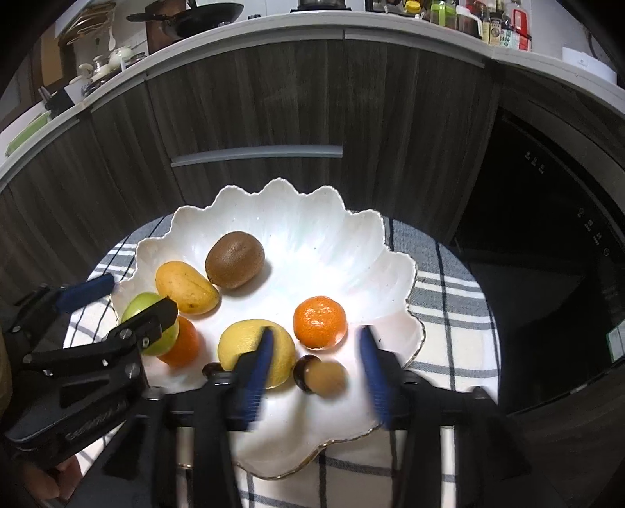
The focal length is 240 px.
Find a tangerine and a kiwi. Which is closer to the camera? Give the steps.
Tangerine: pixel (319, 321), depth ≈ 18.8 cm
Kiwi: pixel (234, 260), depth ≈ 22.0 cm
Comparison: 18.8 < 22.0
Closer: tangerine
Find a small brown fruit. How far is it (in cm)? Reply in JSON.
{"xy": [326, 378], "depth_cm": 15.9}
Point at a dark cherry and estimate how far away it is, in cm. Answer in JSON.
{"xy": [300, 371], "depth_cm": 17.1}
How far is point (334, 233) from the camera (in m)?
0.252
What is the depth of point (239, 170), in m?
0.690
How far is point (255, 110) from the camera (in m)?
0.536
